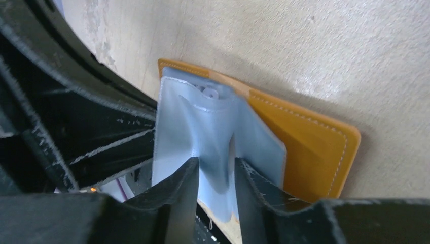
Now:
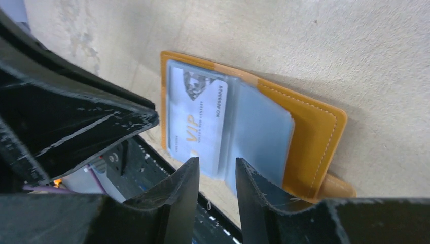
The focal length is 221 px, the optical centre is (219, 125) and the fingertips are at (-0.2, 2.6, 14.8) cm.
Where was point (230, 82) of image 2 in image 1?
[221, 91]
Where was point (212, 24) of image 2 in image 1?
[205, 27]
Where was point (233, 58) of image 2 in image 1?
[226, 64]
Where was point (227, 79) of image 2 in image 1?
[219, 88]
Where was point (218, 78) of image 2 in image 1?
[210, 86]
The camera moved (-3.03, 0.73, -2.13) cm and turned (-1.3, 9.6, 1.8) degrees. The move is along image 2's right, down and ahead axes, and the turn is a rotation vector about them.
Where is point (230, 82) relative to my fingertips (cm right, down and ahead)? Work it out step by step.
Match in image 1: (221, 91)
Lens distortion: small
Without the rotation = (221, 91) rotated by (1.3, -9.6, -1.8) degrees = (182, 86)
Shift in x = 182 − 230 = -48 px
Pixels from centre = 182 − 219 = -37 px
Depth = (focal length × move right − pixels from centre × move ahead) ÷ shift = (221 × (-3.03) − (-37) × (-2.13)) ÷ (-48) = (-669.63 − 78.81) ÷ (-48) = -748.44 ÷ (-48) = 15.6 cm
Right of the camera = (x − centre x) × depth ÷ focal length = (230 − 219) × 15.6 ÷ 221 = 0.8 cm
Down from the camera = (y − centre y) × depth ÷ focal length = (82 − 125) × 15.6 ÷ 221 = -3.0 cm
Offset = (right, down, depth) − fingertips = (0.8, -3.0, 15.6) − (-0.2, 2.6, 14.8) = (1.0, -5.6, 0.8) cm
Between the fingers? no
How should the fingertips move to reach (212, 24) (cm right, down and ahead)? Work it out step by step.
Match in image 1: (205, 27)
Lens distortion: small
Without the rotation = (205, 27) rotated by (1.3, -9.6, -1.8) degrees = (163, 19)
Shift in x = 163 − 212 = -49 px
Pixels from centre = 163 − 219 = -56 px
Depth = (focal length × move right − pixels from centre × move ahead) ÷ shift = (221 × (-3.03) − (-56) × (-2.13)) ÷ (-49) = (-669.63 − 119.28) ÷ (-49) = -788.91 ÷ (-49) = 16.1 cm
Right of the camera = (x − centre x) × depth ÷ focal length = (212 − 219) × 16.1 ÷ 221 = -0.5 cm
Down from the camera = (y − centre y) × depth ÷ focal length = (24 − 125) × 16.1 ÷ 221 = -7.4 cm
Offset = (right, down, depth) − fingertips = (-0.5, -7.4, 16.1) − (-0.2, 2.6, 14.8) = (-0.3, -10.0, 1.3) cm
Between the fingers? no
